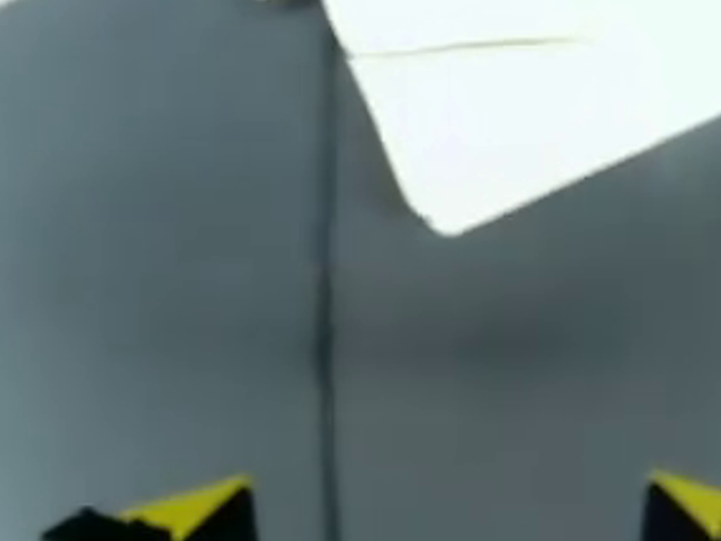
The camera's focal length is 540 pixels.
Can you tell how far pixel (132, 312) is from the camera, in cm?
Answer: 31.8 cm
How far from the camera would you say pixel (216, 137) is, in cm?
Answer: 30.3 cm
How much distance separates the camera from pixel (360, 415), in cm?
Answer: 28.2 cm
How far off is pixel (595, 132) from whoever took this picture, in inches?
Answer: 7.7 in
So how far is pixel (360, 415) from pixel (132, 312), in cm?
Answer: 15.7 cm
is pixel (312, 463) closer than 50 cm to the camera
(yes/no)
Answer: yes
